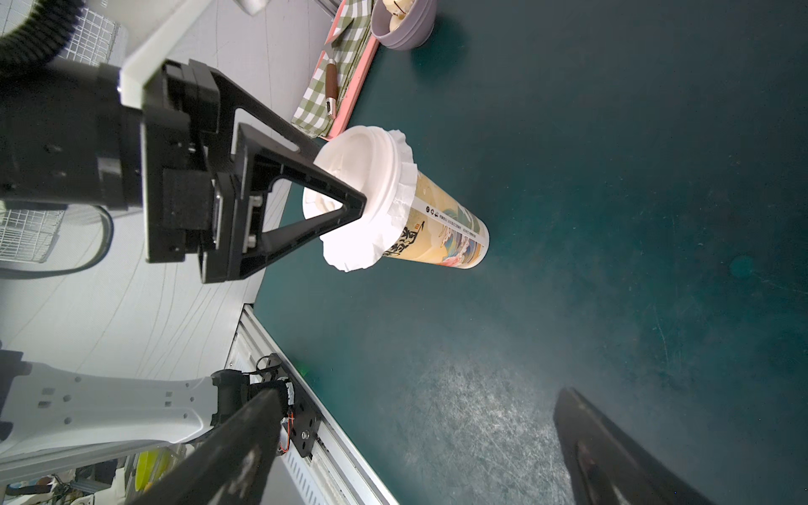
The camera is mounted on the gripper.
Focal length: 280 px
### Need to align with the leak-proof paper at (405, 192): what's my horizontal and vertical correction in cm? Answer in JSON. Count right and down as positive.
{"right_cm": -0.4, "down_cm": -3.5}

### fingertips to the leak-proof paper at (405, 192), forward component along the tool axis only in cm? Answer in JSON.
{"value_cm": 12.1}

